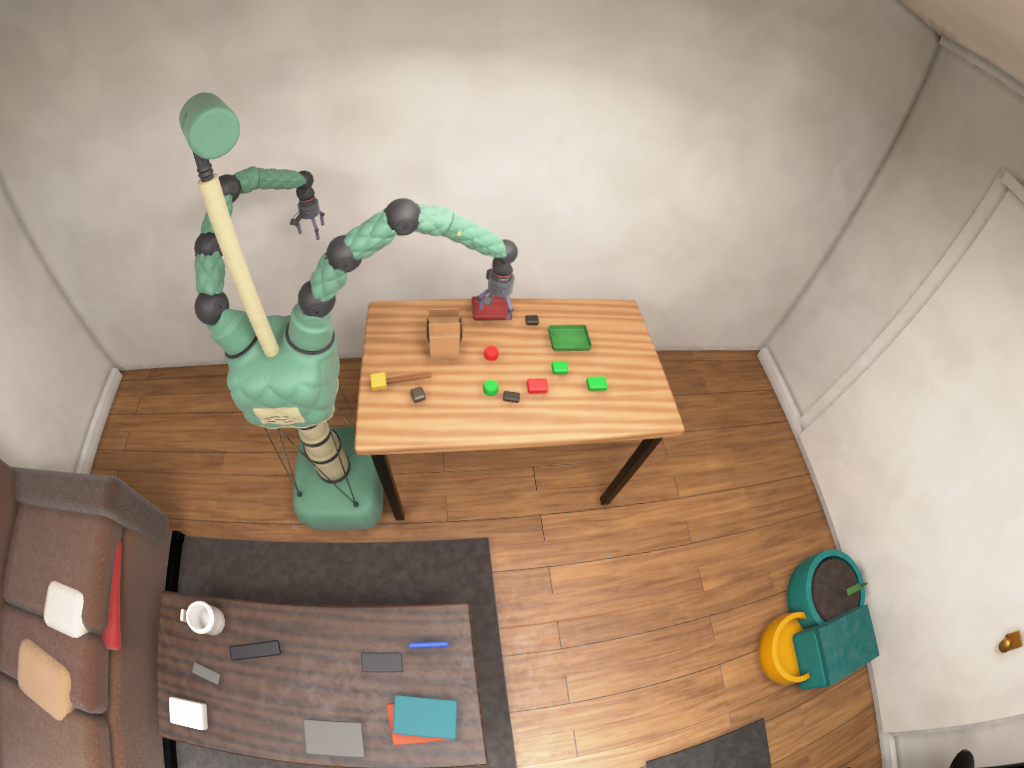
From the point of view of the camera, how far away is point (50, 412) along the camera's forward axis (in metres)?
1.638

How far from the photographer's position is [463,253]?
215.7cm

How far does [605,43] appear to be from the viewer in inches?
52.89

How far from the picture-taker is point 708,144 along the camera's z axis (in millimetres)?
1737

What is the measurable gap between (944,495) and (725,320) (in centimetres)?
184.4

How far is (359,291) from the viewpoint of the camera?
226.0 centimetres

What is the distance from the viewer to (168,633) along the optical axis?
1216 millimetres

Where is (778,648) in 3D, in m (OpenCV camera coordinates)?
(1.441, 1.430, 1.818)

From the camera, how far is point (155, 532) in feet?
5.174

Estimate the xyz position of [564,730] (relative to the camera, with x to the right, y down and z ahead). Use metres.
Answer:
(0.240, 1.584, 1.605)

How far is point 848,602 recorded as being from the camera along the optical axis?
6.045ft

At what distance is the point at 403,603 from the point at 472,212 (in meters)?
1.850

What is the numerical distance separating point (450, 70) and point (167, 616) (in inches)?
95.66

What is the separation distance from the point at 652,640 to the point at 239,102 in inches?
119.95

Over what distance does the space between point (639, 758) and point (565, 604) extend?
898 millimetres

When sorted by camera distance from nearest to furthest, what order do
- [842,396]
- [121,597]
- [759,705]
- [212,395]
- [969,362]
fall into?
1. [121,597]
2. [969,362]
3. [759,705]
4. [842,396]
5. [212,395]

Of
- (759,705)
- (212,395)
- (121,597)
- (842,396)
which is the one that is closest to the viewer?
(121,597)

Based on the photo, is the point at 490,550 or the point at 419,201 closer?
the point at 419,201

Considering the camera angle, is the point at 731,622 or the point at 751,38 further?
the point at 731,622

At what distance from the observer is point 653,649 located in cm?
186.4

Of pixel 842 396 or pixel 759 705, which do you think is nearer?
pixel 759 705

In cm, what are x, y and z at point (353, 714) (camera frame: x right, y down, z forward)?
(-56.0, 116.8, 120.7)

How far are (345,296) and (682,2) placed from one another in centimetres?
214.2
